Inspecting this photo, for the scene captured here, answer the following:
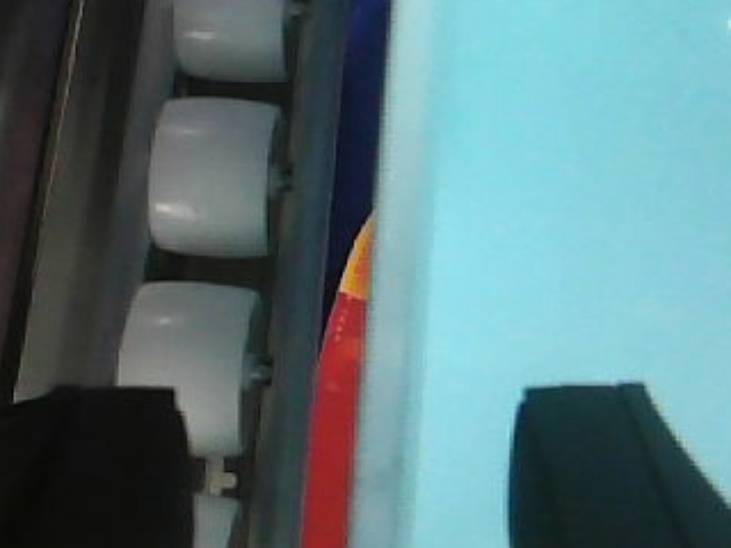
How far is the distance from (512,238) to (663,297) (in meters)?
0.033

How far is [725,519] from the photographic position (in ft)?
0.306

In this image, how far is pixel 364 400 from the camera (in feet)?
0.400

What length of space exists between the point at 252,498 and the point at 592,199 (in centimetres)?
9.1

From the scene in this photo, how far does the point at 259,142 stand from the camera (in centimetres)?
23.3

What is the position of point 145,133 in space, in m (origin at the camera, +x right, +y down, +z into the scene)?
(-0.048, -0.030, 0.242)

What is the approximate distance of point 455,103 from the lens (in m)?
0.243

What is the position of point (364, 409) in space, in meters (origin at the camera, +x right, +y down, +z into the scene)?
(0.000, 0.014, 0.122)

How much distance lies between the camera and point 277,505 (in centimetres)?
23.8

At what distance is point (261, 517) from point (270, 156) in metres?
0.073

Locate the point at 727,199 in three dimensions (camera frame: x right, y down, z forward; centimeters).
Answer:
(6.8, -1.4, 21.4)

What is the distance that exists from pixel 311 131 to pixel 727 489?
108 millimetres

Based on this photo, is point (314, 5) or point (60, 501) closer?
point (60, 501)

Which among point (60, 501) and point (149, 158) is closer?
point (60, 501)

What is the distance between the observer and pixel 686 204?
216mm

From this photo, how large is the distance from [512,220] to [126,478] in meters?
0.147

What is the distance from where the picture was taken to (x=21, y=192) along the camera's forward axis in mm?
240

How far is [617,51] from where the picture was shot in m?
0.229

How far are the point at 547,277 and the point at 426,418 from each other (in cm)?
4.0

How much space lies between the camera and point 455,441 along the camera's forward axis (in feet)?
0.788
